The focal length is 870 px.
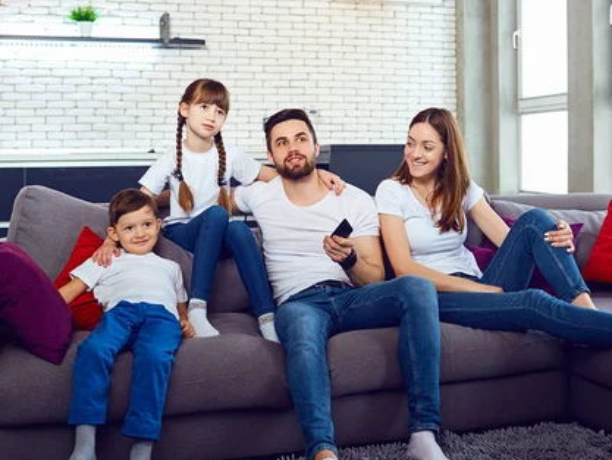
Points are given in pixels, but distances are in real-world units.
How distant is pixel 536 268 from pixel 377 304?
806 mm

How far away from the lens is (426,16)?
8.01 meters

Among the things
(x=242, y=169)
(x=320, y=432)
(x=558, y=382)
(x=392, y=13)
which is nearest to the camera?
(x=320, y=432)

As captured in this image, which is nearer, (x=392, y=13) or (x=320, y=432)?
(x=320, y=432)

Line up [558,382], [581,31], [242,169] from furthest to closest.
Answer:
[581,31]
[242,169]
[558,382]

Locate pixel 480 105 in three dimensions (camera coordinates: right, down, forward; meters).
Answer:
(1.60, -1.14, 7.94)

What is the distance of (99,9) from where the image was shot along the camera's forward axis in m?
7.27

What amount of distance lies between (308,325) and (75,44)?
518 centimetres

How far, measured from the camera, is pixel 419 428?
262 centimetres

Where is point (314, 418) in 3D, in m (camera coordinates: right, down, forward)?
(0.03, 0.53, 2.46)

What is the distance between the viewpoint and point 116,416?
261 cm

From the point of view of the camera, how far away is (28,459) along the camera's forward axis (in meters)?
2.61

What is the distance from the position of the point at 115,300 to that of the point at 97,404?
480 mm

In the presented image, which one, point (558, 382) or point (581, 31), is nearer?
point (558, 382)

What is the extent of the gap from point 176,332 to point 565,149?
502cm

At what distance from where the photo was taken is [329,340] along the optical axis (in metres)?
2.82

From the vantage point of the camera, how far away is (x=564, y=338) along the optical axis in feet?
9.39

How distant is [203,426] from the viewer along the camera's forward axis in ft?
8.93

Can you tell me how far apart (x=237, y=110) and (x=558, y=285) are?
16.2ft

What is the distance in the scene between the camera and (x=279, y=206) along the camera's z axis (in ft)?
10.5

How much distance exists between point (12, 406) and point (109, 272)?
0.62 metres

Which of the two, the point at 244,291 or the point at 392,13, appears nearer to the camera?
the point at 244,291

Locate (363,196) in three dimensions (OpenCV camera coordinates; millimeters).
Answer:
(213, -125, 3237)
